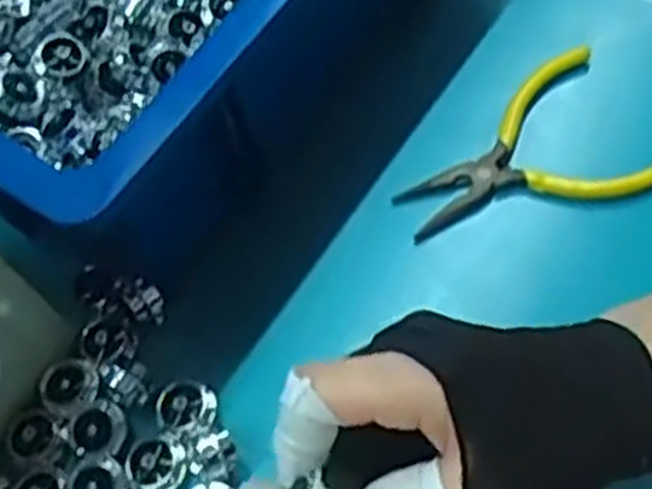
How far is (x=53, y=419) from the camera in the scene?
40.8cm

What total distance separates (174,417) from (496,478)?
145 millimetres

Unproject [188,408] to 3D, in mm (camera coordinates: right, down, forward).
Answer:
(-57, 69, 404)

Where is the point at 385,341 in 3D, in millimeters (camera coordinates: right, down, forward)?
(21, 34, 333)

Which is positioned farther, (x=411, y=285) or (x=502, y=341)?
(x=411, y=285)

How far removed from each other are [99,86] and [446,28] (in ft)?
0.687

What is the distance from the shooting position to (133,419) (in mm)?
404

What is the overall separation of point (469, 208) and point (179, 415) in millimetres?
158

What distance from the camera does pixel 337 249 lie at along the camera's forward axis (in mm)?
444

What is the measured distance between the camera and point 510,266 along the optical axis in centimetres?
42.5

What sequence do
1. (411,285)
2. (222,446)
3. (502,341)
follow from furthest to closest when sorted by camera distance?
(411,285), (222,446), (502,341)

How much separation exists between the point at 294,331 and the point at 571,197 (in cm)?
14.1

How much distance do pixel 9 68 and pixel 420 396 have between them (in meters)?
0.268

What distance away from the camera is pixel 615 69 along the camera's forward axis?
18.30 inches

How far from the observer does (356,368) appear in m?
0.308

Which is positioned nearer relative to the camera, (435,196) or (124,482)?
(124,482)

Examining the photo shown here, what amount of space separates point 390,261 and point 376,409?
0.138 meters

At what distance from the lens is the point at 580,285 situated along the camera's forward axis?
1.380 feet

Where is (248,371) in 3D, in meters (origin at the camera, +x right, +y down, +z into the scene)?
(-0.034, 0.055, 0.421)

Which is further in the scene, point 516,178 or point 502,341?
point 516,178

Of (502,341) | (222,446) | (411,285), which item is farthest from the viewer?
(411,285)

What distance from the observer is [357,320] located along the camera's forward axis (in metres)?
0.428

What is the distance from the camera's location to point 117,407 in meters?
0.408
